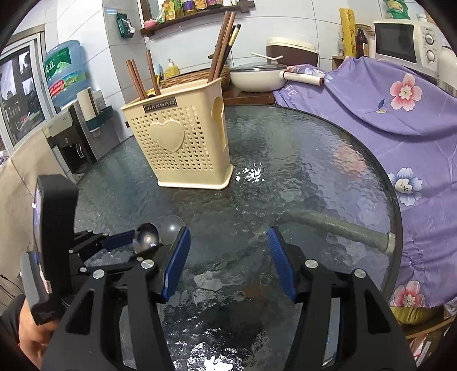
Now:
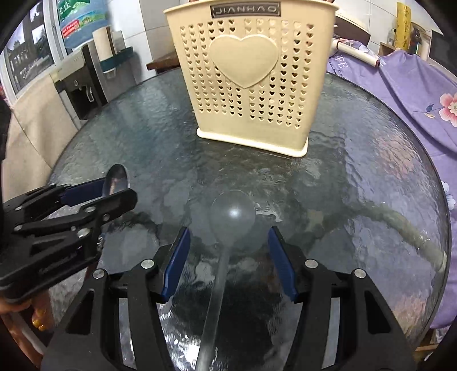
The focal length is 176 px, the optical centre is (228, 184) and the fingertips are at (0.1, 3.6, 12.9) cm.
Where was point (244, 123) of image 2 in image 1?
[181, 173]
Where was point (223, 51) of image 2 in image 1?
[156, 132]
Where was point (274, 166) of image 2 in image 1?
[204, 198]
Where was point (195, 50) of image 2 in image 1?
[142, 133]
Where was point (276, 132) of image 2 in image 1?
[201, 175]
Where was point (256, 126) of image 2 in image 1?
[188, 174]
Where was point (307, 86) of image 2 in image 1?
[205, 143]
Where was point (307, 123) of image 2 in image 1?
[217, 164]
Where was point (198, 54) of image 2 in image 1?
[144, 135]
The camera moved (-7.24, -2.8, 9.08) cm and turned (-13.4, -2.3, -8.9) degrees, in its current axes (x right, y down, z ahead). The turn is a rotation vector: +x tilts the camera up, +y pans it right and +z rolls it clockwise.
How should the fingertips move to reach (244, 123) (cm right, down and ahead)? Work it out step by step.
In image 1: (181, 173)
Lens distortion: small
With the camera's turn undone = (181, 173) rotated by (13.4, 2.3, 8.9) degrees = (192, 124)
Parallax in x = 192 - 244 = -52 px
Pixels from centre = 192 - 228 = -36 px
Depth = (focal length × move right - pixels from centre × move ahead) / parallax = (176 × (-7.24) - (-36) × 9.08) / (-52) = (-1274.24 - (-326.88)) / (-52) = -947.36 / (-52) = 18.2 cm
Right of the camera ≈ 1.7 cm
Down from the camera ≈ -6.5 cm
From the fingertips = (right, down, depth) - fingertips = (1.7, -6.5, 18.2) - (0.1, 3.6, 12.9) = (1.6, -10.1, 5.3) cm
Between the fingers? no
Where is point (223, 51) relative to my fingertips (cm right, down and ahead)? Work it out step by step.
In image 1: (156, 132)
Lens distortion: too large to triangulate
Depth by eye ≈ 11.5 cm
Right of the camera ≈ -0.4 cm
Down from the camera ≈ -11.0 cm
From the fingertips = (right, down, depth) - fingertips = (-0.4, -11.0, 11.5) - (0.1, 3.6, 12.9) = (-0.5, -14.6, -1.4) cm
Between the fingers? no
